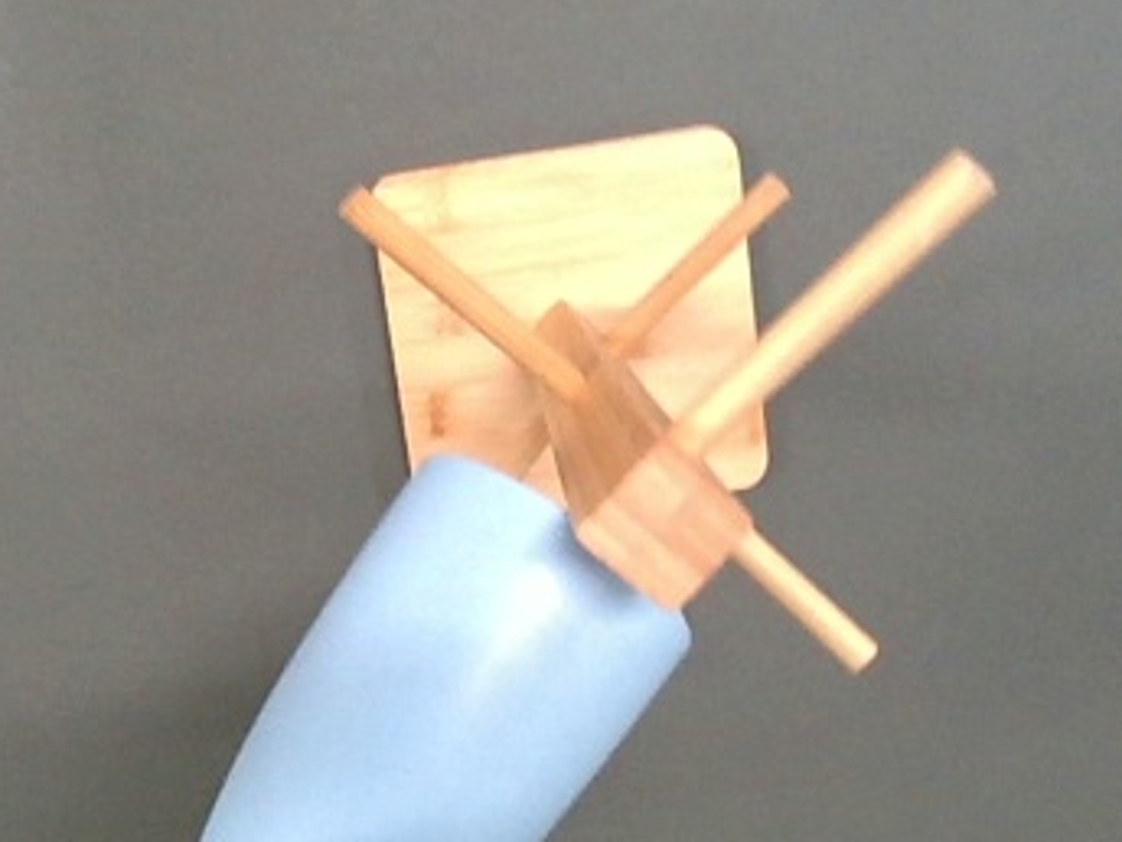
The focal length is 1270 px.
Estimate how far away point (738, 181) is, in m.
0.54
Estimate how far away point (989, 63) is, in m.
0.54
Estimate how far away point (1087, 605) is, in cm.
58.4
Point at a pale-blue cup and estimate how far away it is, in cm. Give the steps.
Pixel: (474, 664)
Opposite edges: (303, 638), (553, 826)
Span in the image = √((553 − 303)² + (826 − 638)²) = 313 px
True span ≈ 6.9 cm
Depth = focal length × true span ÷ span in the image = 1270 × 6.9 ÷ 313 = 28.0 cm
